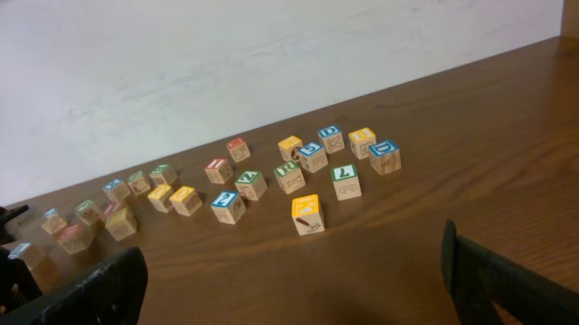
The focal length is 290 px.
Is the blue-lettered wooden cube at column 384, row 150 positioned less than 70 centimeters from the arm's fingertips? Return a boolean.
True
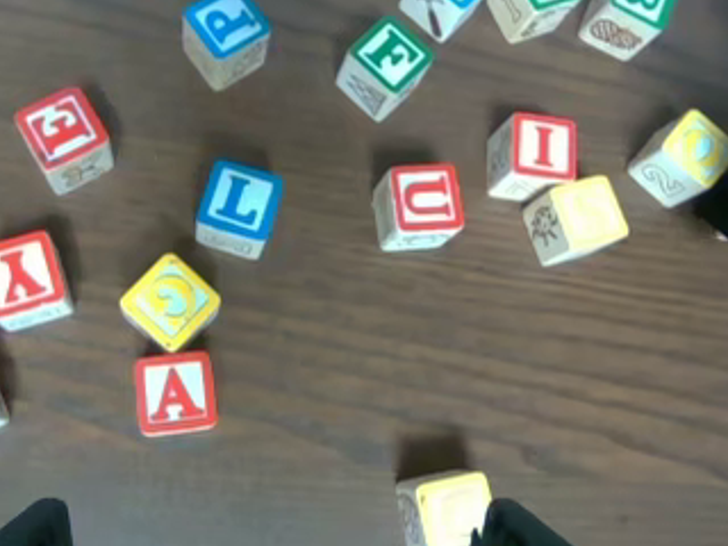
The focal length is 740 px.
Is the blue-lettered wooden cube at column 226, row 26 positioned less than 60 centimeters from the arm's fingertips? Return a boolean.
True
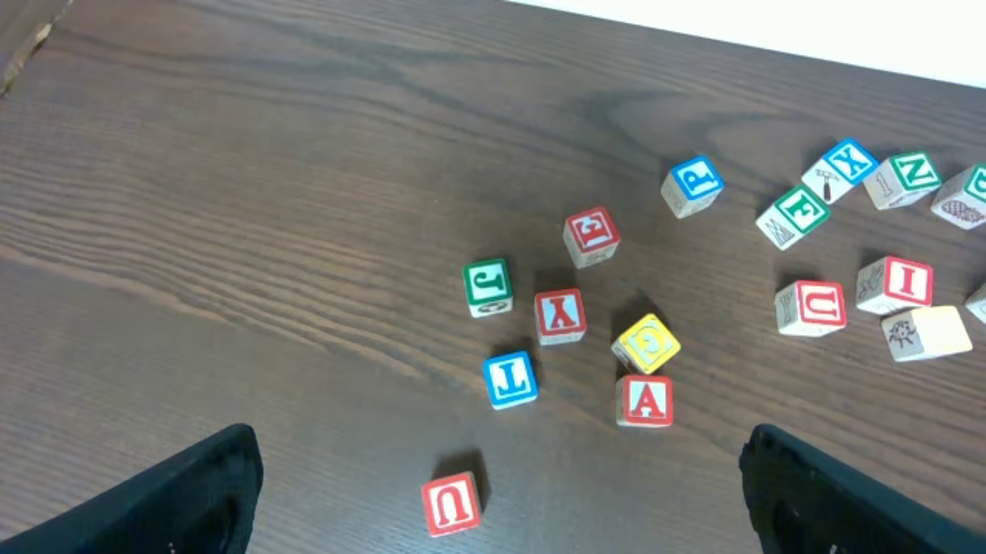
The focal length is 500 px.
Is the blue-lettered wooden cube at column 694, row 185 positioned less than 50 centimeters from the arm's fingertips? Return a boolean.
True
